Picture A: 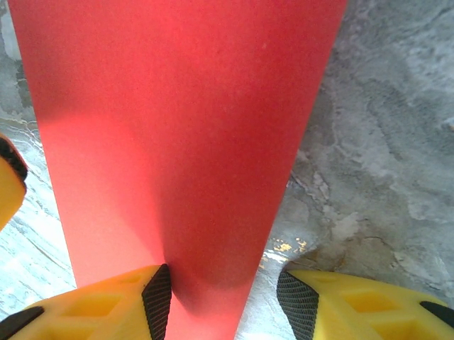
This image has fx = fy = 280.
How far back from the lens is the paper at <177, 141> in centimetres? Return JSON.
{"answer_cm": 7.3}
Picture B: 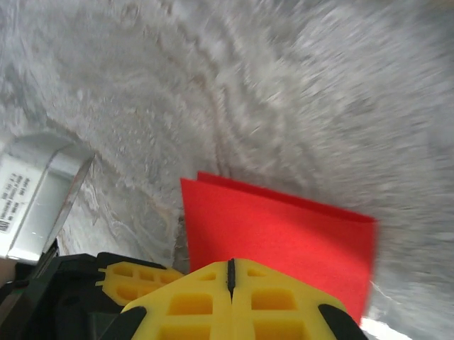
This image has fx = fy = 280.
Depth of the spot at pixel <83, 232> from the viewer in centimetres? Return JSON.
{"answer_cm": 26.1}
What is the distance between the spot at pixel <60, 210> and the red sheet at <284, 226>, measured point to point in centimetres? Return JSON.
{"answer_cm": 9.0}
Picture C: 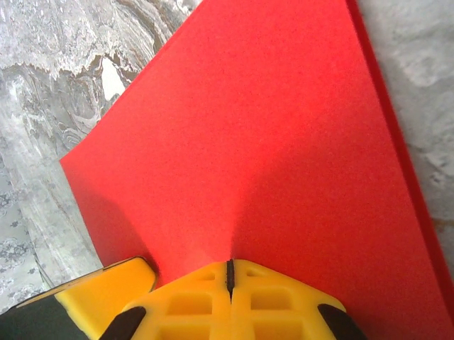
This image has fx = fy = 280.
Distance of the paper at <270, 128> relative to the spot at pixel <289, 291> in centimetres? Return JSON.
{"answer_cm": 4.1}
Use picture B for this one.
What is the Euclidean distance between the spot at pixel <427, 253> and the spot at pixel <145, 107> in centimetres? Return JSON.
{"answer_cm": 16.8}
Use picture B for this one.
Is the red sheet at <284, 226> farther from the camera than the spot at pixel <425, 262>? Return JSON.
{"answer": true}
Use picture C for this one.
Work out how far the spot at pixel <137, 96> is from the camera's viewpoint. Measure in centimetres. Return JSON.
{"answer_cm": 10.7}
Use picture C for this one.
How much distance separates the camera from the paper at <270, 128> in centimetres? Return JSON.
{"answer_cm": 6.9}
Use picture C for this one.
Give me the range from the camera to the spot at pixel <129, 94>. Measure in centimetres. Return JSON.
{"answer_cm": 11.2}
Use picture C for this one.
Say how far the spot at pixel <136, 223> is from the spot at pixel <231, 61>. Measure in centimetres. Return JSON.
{"answer_cm": 10.2}
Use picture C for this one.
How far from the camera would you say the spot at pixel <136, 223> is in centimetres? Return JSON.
{"answer_cm": 14.2}
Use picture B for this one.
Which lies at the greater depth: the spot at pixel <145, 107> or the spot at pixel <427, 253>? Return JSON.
{"answer": "spot at pixel <145, 107>"}
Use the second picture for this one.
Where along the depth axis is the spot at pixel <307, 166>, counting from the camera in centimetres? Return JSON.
{"answer_cm": 11.5}
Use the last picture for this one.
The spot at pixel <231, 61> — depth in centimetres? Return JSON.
{"answer_cm": 7.1}
